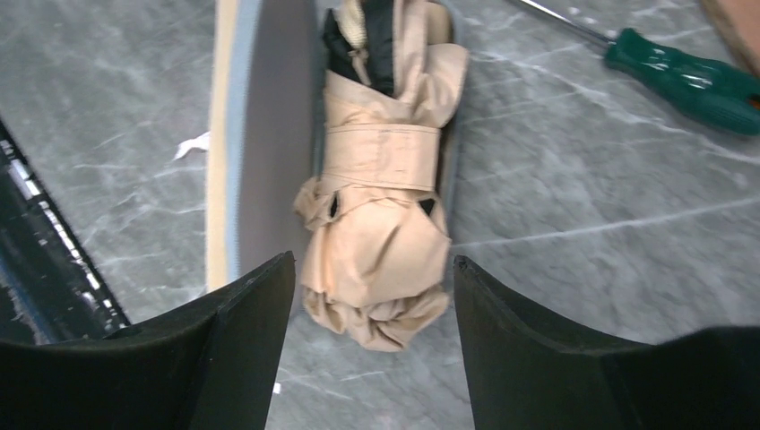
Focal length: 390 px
Can you tell me whether the green screwdriver at (705,87) or the bundled canopy at (367,206) is closer to the gripper's fingertips?
Answer: the bundled canopy
Assuming the fingertips can cover 7.3 centimeters in a straight line, is the shaft at (594,36) too far for them to reach?
Answer: yes
